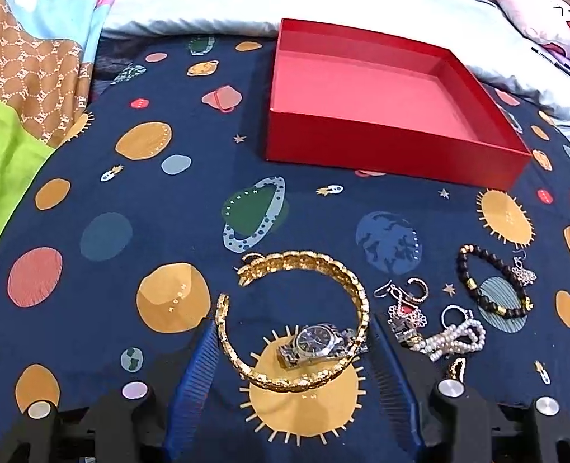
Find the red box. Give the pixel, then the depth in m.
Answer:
(380,110), 0.347 m

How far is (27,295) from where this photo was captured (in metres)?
0.18

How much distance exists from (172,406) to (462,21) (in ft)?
2.91

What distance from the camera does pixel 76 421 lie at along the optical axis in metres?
0.07

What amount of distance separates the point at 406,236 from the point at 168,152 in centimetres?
20.6

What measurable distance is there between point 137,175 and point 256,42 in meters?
0.29

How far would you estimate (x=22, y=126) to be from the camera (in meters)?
0.29

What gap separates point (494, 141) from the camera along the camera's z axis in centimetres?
31.0

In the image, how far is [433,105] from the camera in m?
0.37

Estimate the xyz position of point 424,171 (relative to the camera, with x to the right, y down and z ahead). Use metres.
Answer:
(0.121, -0.052, 0.279)

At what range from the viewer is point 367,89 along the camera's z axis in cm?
37.4

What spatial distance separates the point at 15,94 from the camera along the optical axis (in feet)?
0.90

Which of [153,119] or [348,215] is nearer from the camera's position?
[348,215]

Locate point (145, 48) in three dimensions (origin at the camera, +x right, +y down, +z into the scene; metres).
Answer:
(-0.206, -0.267, 0.424)

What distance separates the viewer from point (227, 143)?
0.29m

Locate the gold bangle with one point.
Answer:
(296,317)

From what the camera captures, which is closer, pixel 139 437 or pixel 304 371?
pixel 139 437

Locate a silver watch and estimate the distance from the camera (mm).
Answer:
[316,345], 184 mm

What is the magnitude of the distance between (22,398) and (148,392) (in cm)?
15.7

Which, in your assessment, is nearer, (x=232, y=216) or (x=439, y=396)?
(x=439, y=396)
